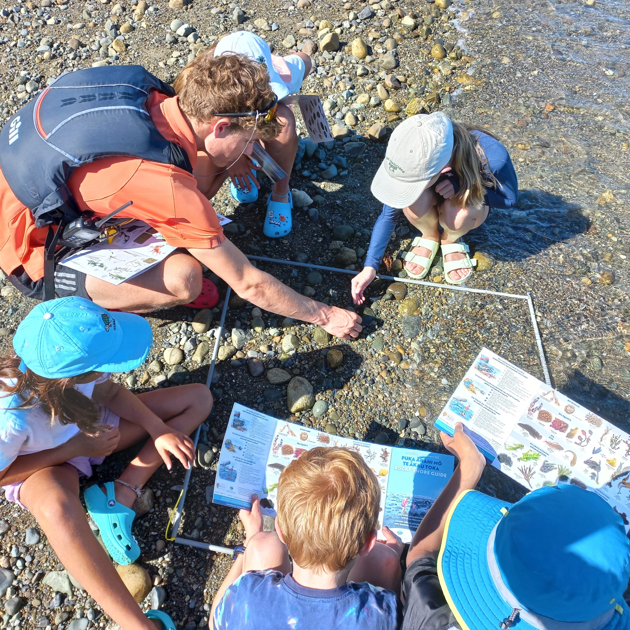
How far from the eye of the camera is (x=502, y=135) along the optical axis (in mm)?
3732

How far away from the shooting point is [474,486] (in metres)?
2.22

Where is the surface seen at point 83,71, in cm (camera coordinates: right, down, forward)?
(-107, -112, 220)

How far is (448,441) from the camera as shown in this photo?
238 cm

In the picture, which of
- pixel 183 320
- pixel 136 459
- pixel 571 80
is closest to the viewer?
pixel 136 459

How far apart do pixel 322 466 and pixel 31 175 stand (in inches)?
68.9

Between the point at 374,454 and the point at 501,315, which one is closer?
the point at 374,454

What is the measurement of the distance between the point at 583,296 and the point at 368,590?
2.23 meters

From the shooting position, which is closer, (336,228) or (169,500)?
(169,500)

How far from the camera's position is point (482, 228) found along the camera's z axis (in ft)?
10.7

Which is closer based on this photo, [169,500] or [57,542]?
[57,542]

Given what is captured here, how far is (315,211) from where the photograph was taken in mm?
3277

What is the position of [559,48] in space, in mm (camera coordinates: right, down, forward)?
(2233, -2440, 4363)

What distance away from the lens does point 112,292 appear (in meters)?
2.39

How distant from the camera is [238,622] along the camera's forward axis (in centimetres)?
157

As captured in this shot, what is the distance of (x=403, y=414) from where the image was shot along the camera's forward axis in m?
2.54

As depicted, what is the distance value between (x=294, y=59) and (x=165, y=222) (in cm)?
150

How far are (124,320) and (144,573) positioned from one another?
112cm

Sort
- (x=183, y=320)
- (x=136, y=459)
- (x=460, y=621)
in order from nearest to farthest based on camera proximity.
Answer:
1. (x=460, y=621)
2. (x=136, y=459)
3. (x=183, y=320)

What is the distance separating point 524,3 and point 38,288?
204 inches

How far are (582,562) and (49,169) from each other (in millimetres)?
2350

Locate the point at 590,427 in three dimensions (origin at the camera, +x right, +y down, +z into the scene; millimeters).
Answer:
(1366, 555, 2361)

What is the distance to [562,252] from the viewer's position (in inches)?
123
